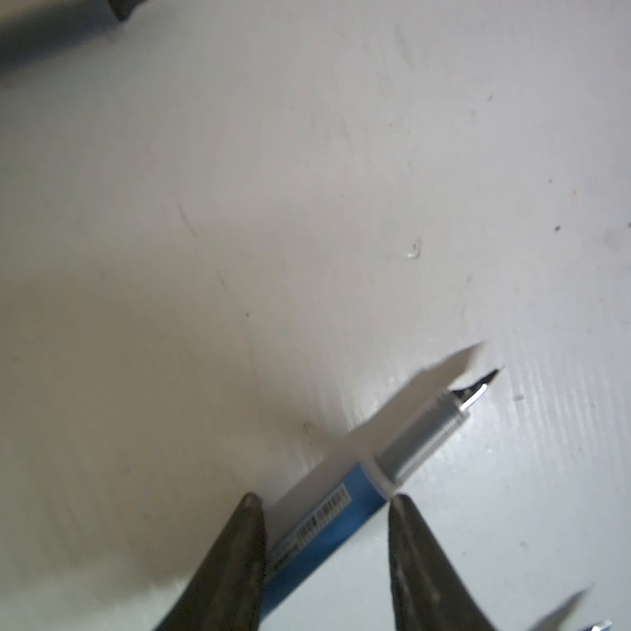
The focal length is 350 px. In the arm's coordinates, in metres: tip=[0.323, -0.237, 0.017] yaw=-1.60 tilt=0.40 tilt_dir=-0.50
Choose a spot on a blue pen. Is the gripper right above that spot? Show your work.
Blue pen: at (358, 494)
Spot straight below the gripper: (323, 510)
Offset right in the picture ≈ 0.010 m
Offset up in the picture ≈ 0.004 m
Picture right, in the arm's axes = (cos(yaw), sin(yaw)) = (cos(-1.60), sin(-1.60)) = (-0.029, -1.000)
Picture up, in the arm's axes = (-sin(yaw), cos(yaw)) = (1.000, -0.029)
Move = offset right · picture right + offset up · picture up = 0.010 · (-0.029, -1.000) + 0.004 · (1.000, -0.029) = (0.004, -0.010) m
Goal = tip + move = (0.323, -0.237) + (0.004, -0.010) = (0.327, -0.247) m
Distance to move = √(0.004² + (-0.010)²) = 0.011 m
Lined up (within 0.02 m)? 0.011 < 0.02, so yes
